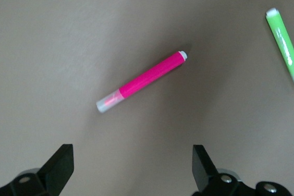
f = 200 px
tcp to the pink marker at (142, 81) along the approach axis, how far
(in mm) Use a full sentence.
Projected onto the approach axis, the distance from the fingertips to the pink marker at (142, 81) comes to 87 mm.
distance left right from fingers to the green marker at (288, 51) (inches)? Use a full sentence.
Taken left-right from the claw, the green marker at (288, 51) is located 7.6 in to the right.
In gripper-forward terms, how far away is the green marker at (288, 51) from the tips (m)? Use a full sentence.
Looking down the gripper's axis, the fingertips are behind the green marker at (288, 51) by 0.102 m.
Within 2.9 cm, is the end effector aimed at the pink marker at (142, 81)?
no
